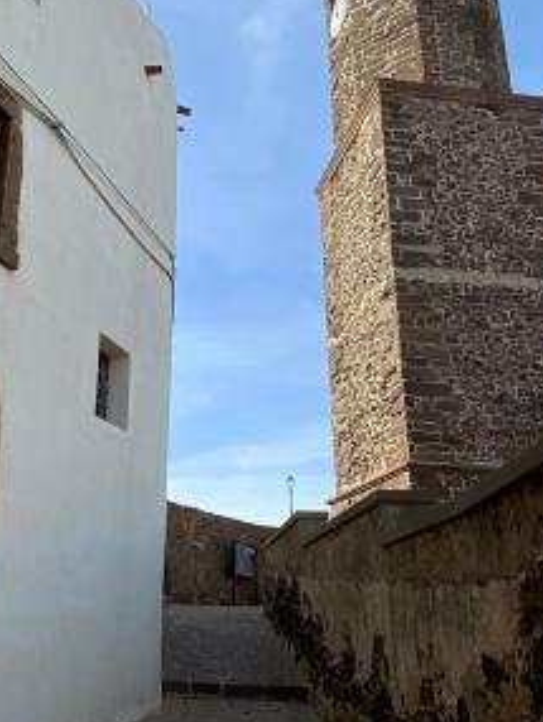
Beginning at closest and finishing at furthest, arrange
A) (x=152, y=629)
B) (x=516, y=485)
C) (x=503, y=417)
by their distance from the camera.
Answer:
(x=516, y=485) → (x=152, y=629) → (x=503, y=417)

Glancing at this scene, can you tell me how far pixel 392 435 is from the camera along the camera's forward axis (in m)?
9.58

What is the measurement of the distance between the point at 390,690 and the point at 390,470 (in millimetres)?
4608

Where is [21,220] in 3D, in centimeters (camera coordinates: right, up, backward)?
(-202, 111, -574)

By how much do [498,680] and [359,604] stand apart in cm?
272

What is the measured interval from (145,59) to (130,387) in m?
4.13

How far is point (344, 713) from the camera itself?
6.16 metres

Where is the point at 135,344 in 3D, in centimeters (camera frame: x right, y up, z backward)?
(-145, 15, -752)

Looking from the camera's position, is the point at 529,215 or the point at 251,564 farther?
the point at 251,564

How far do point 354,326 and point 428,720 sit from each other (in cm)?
722

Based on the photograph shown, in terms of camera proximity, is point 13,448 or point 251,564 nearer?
point 13,448

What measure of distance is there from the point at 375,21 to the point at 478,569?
10.8m

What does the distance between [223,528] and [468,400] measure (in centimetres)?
843

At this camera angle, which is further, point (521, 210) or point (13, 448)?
point (521, 210)

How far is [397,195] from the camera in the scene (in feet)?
34.6

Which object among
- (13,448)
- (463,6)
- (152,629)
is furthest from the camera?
(463,6)

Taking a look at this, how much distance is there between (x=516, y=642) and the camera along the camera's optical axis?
3.12m

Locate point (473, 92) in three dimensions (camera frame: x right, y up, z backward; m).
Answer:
(2.75, 3.75, -11.36)

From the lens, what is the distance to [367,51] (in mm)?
12225

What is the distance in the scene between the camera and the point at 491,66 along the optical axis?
12.0 m

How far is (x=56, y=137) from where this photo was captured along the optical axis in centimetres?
644

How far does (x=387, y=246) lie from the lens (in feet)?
33.8

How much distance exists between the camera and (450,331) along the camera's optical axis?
996 centimetres
